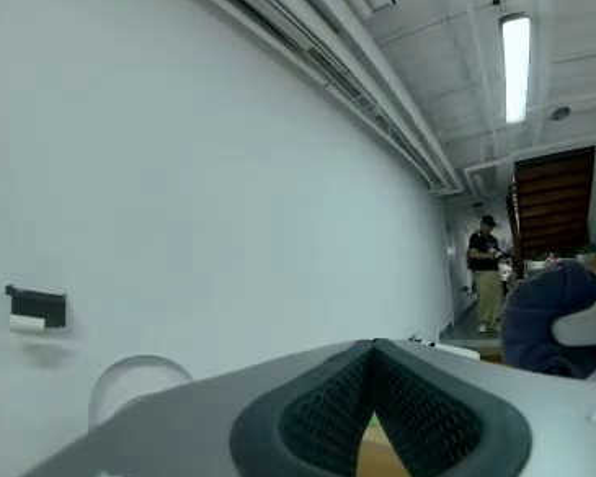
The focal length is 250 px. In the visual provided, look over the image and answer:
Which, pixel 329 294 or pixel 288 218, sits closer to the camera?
pixel 288 218

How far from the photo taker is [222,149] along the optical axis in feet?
3.520

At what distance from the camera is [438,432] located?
2.36 inches

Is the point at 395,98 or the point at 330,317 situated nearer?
the point at 330,317

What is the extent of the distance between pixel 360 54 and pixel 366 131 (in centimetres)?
78.7

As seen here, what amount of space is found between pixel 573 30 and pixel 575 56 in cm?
32.5

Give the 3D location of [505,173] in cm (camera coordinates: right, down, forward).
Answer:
(307.9, -98.0, 276.3)

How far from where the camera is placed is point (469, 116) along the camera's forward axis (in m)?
2.060

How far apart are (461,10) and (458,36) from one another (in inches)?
9.19

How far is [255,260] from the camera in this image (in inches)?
44.89

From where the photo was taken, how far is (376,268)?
1.893 meters

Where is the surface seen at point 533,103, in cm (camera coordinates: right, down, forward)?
(212.8, -130.2, 141.5)

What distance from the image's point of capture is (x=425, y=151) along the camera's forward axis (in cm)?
231.3

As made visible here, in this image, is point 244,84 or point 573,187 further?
point 573,187

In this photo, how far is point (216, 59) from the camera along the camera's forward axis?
3.431 feet

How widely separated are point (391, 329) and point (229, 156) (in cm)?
179.0

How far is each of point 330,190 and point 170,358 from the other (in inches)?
49.08

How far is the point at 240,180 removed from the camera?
113.0 centimetres

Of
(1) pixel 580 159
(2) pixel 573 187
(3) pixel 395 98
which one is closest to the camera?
(3) pixel 395 98

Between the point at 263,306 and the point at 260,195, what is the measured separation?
0.511m

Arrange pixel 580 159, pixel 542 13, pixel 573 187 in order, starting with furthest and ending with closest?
pixel 573 187 > pixel 580 159 > pixel 542 13

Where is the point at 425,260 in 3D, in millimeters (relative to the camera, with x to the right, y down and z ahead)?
(1564, 301, 2785)

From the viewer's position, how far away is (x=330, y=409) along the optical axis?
7.9 cm
